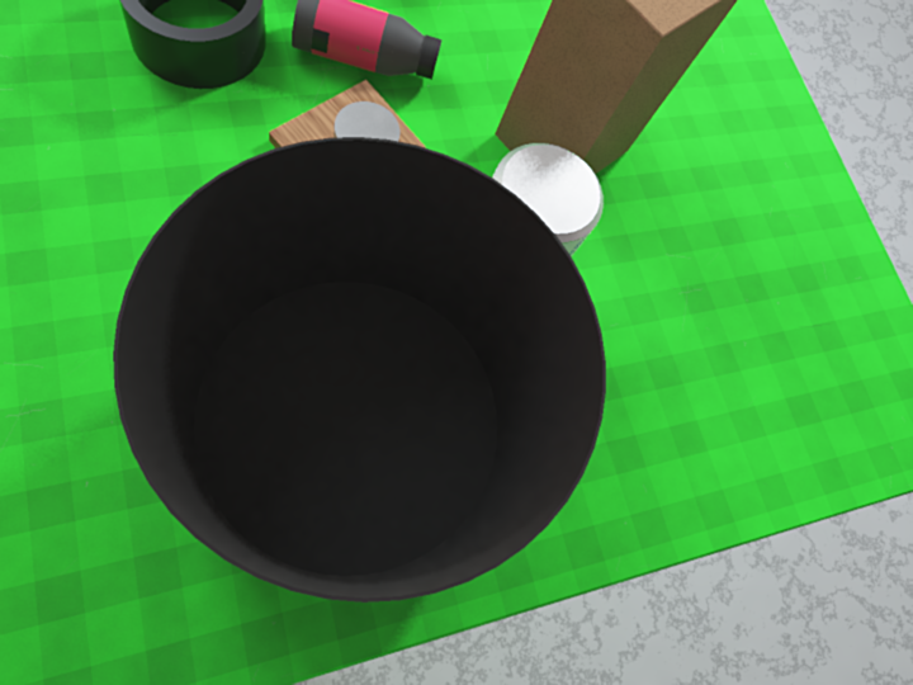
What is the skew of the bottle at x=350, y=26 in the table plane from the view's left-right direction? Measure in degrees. 10
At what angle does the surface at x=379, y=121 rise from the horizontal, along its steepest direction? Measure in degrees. 0
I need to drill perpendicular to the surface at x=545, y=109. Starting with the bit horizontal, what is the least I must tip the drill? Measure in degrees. 0
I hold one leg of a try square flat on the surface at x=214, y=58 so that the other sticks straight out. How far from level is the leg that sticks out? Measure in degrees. 0
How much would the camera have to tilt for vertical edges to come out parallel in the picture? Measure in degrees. 66
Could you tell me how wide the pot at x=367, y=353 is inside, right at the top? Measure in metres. 0.22
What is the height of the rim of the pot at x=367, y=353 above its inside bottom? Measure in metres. 0.14
